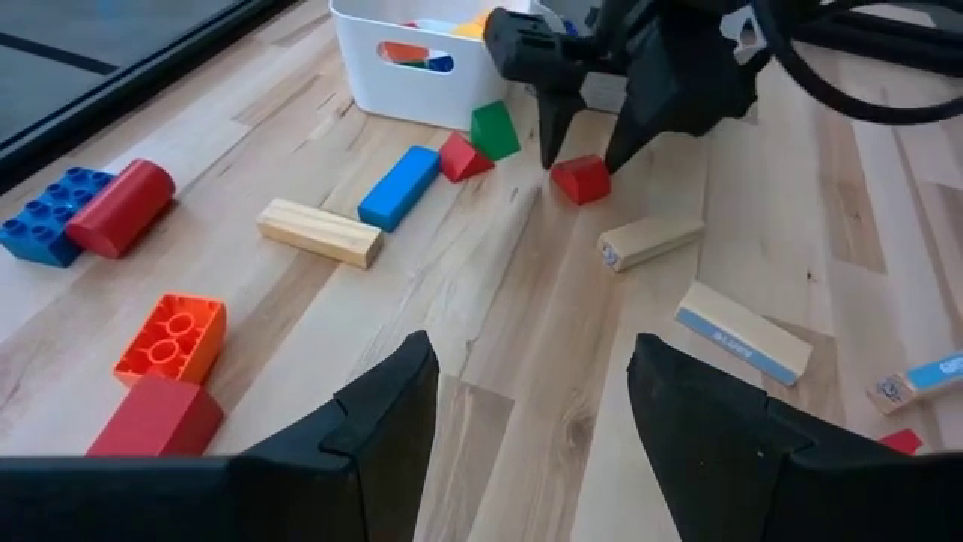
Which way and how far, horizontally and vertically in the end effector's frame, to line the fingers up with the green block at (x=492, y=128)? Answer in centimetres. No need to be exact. You'd move 1 centimetre to the left and 3 centimetres up.
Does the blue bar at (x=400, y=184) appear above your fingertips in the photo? Yes.
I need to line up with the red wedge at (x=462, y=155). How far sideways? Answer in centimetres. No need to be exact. About 3 centimetres to the left.
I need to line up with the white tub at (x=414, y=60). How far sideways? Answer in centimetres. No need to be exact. About 7 centimetres to the left.
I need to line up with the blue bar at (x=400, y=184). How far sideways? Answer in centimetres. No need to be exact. About 7 centimetres to the left.
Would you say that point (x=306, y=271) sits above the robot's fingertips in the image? Yes.
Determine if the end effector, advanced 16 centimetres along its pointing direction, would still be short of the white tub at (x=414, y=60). yes
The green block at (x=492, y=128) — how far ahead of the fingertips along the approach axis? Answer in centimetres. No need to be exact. 30 centimetres or so.
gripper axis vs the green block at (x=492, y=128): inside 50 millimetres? yes
